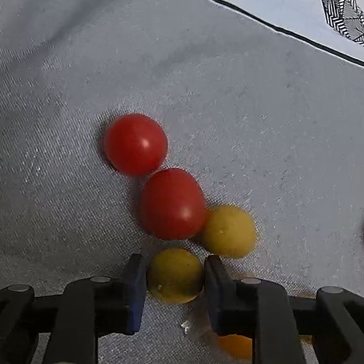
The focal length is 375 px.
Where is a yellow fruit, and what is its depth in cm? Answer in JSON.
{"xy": [175, 276], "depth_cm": 14.3}
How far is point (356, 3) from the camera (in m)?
0.326
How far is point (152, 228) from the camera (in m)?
0.176
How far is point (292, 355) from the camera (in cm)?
6.7
